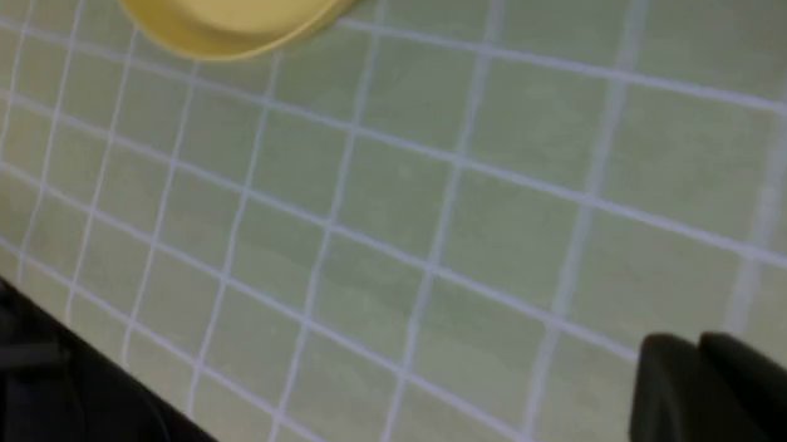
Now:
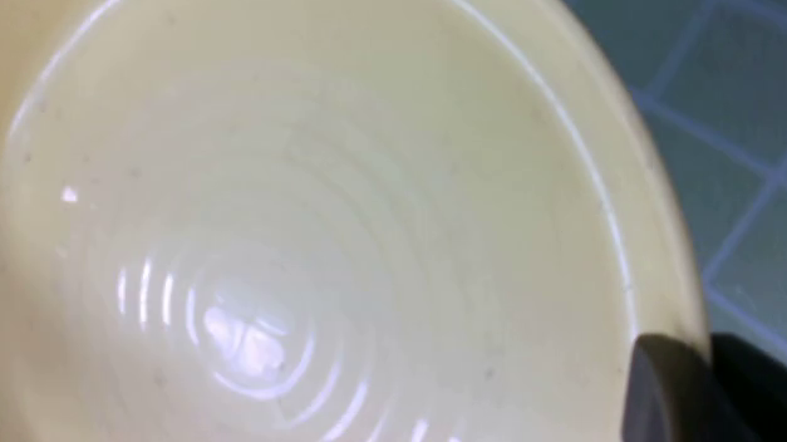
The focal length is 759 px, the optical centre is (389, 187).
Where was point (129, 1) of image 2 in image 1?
out of view
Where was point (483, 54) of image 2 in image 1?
out of view
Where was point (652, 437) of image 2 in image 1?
on the gripper
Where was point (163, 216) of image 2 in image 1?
out of view
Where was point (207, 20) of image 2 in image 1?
out of view
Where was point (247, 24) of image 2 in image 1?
out of view
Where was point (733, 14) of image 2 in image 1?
out of view
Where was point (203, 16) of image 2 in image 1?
out of view
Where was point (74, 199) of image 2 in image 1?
out of view
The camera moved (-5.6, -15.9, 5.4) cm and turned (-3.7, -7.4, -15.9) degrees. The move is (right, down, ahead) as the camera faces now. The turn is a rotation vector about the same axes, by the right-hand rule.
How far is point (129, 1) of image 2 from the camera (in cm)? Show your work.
Match in image 1: out of view, so can't triangulate
Depth ≈ 20.0 cm
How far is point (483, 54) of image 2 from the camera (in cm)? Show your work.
Match in image 1: out of view, so can't triangulate
Depth ≈ 16.0 cm
